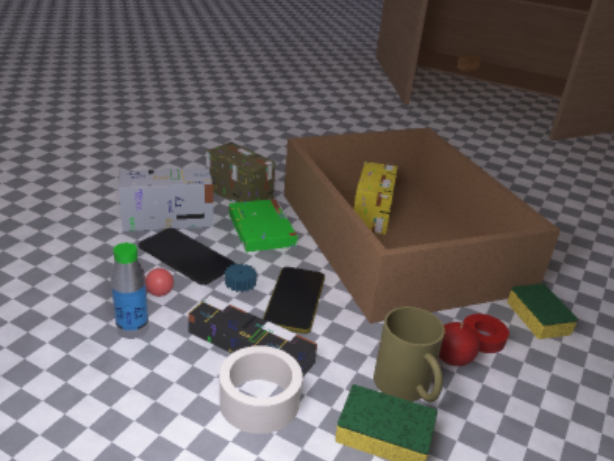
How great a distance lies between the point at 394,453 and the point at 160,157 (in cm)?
85.7

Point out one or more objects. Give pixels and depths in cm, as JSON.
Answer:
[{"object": "bottle", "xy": [128, 293], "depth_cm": 80.1}, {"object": "phone", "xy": [296, 299], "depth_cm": 93.5}, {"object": "sponge", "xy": [386, 427], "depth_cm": 70.5}]

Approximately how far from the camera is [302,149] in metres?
1.128

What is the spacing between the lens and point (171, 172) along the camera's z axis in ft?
3.560

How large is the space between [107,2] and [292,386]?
2172 mm

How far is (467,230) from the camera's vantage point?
1154 mm

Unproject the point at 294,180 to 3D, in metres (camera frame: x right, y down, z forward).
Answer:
(-0.023, -0.092, 1.155)

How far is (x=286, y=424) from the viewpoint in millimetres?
734

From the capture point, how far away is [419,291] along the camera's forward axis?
914 millimetres

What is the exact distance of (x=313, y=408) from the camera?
764 millimetres

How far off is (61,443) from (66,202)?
561mm

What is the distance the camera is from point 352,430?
2.301 feet

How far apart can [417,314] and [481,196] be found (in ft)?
1.254

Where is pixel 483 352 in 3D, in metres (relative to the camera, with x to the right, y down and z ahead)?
(0.249, 0.172, 0.879)

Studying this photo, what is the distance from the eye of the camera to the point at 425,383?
2.560ft
